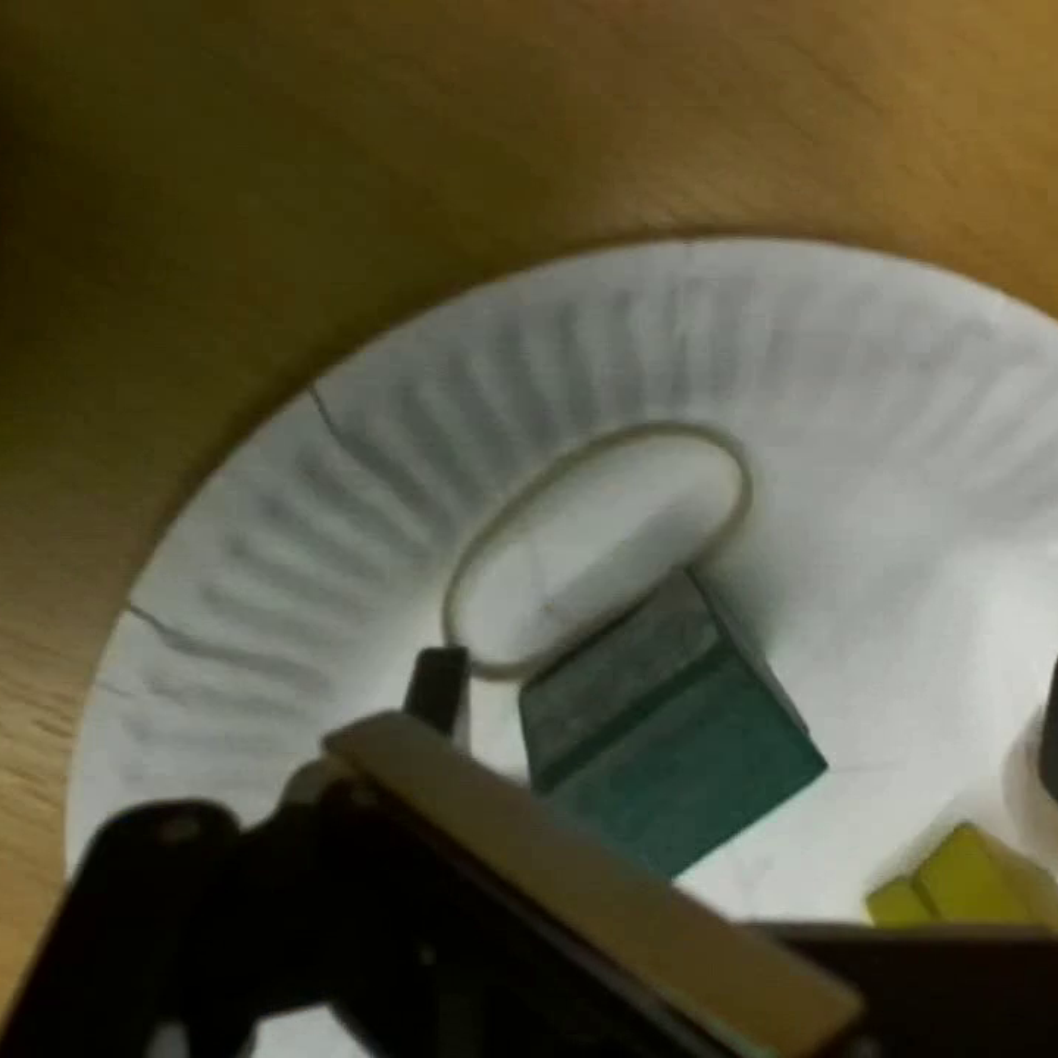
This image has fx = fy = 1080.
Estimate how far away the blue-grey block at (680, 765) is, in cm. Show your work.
True size ≈ 4.2 cm
Edges: (586, 637), (733, 838)
Size in pixels = sqrt((733 - 586)^2 + (838 - 637)^2) = 249 px
Depth = focal length * true size / size in pixels = 1080 * 4.2 / 249 = 18.2 cm
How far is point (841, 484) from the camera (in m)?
0.189
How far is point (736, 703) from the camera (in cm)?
16.9
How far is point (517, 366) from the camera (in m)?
0.178
